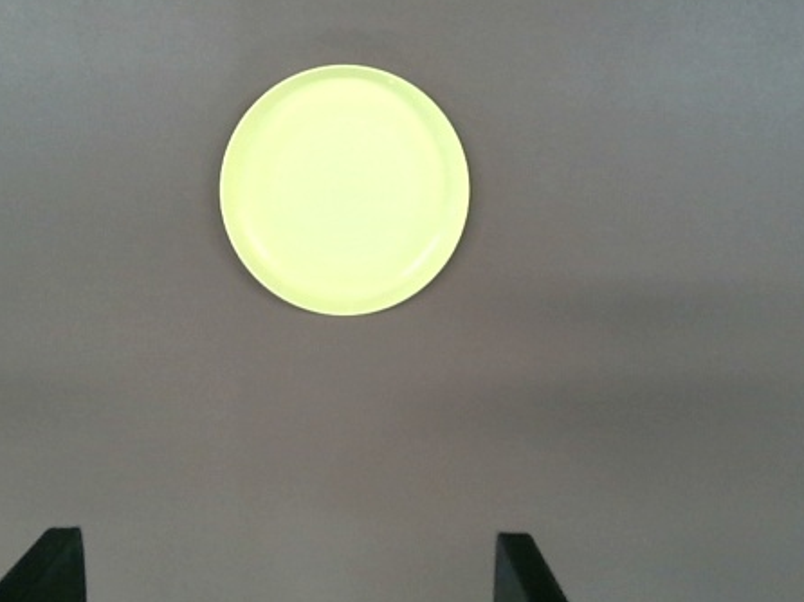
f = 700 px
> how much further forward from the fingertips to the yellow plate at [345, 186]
The yellow plate at [345, 186] is 38.0 centimeters ahead.
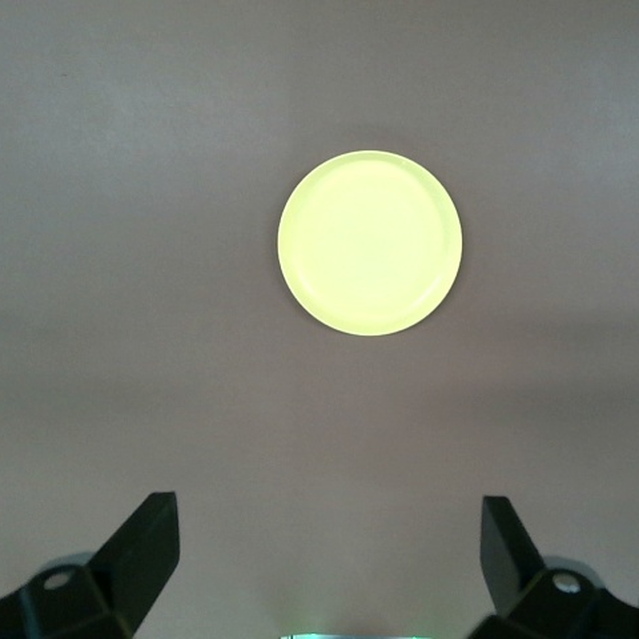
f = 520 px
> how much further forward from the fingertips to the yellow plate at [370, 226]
The yellow plate at [370, 226] is 37.9 centimeters ahead.
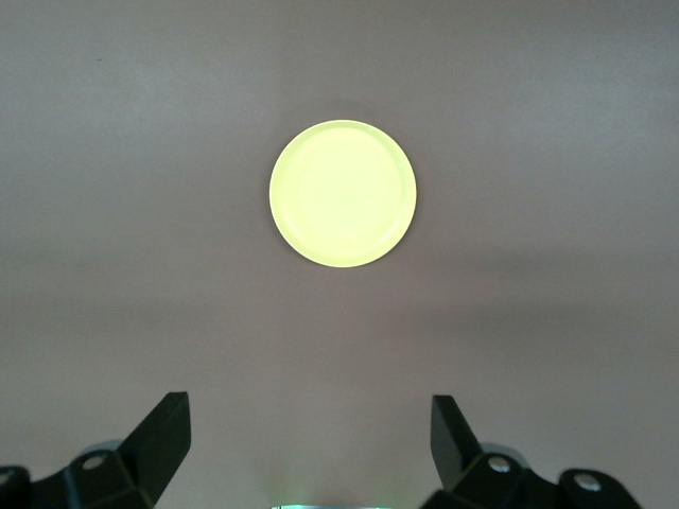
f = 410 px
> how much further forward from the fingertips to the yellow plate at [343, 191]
The yellow plate at [343, 191] is 38.0 centimeters ahead.
